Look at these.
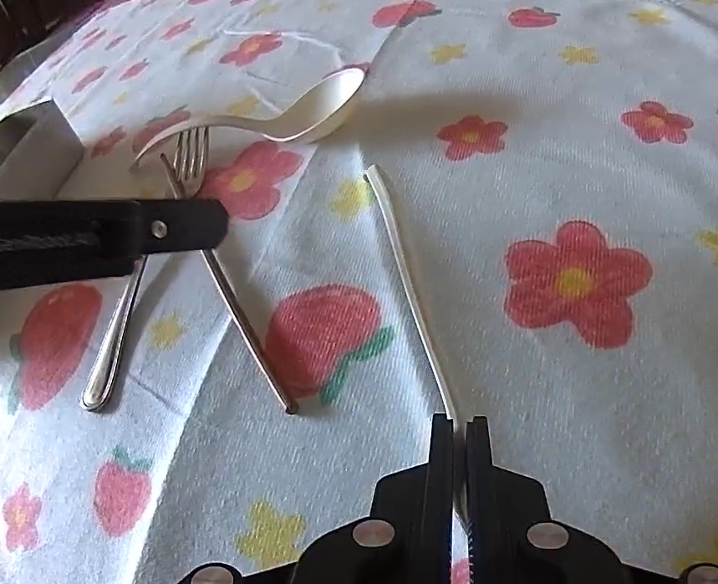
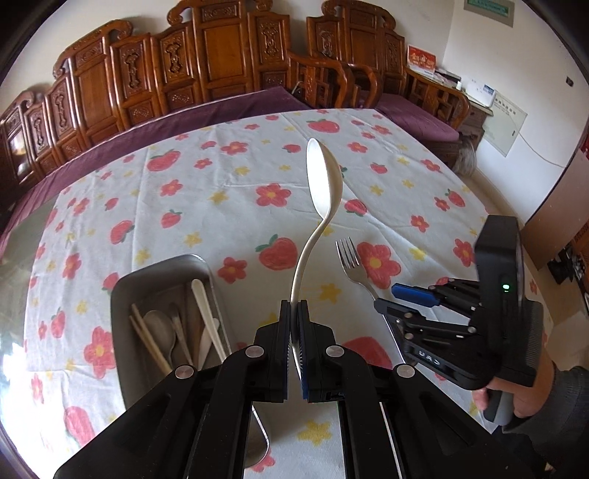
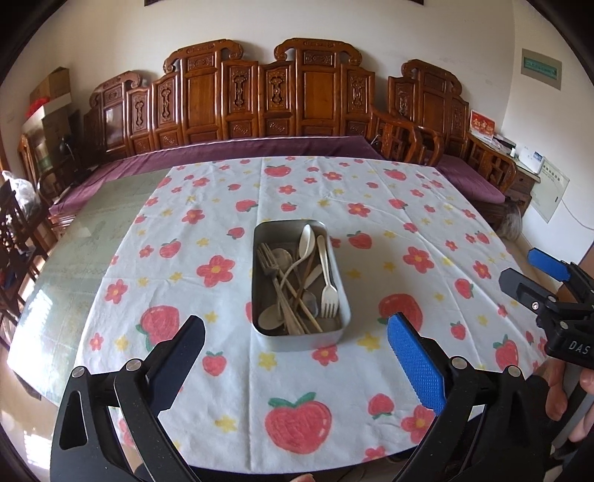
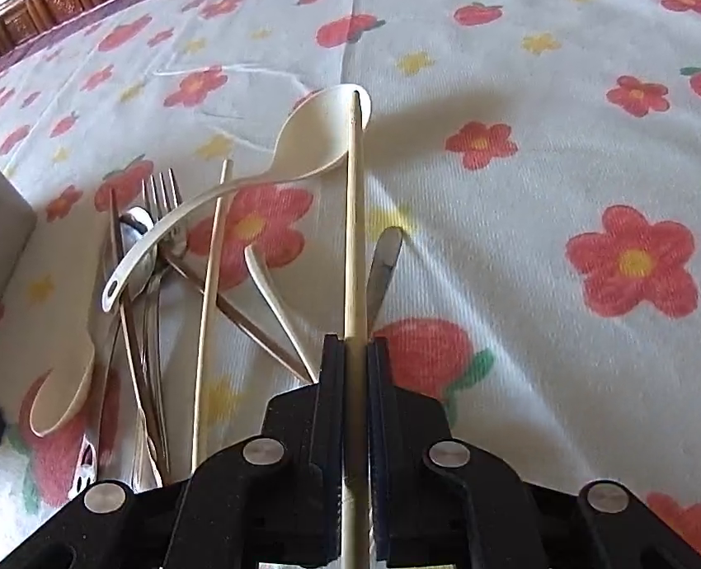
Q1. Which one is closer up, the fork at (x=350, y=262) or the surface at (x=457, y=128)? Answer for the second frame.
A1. fork at (x=350, y=262)

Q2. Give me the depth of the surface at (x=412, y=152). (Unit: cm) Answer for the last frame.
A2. 24.9

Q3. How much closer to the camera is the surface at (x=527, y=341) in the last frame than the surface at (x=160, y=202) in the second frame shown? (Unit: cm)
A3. 15.5

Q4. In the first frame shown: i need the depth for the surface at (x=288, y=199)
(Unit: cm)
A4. 25.1

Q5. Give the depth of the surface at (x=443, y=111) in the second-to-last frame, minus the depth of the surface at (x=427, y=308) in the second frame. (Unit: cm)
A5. 87.8

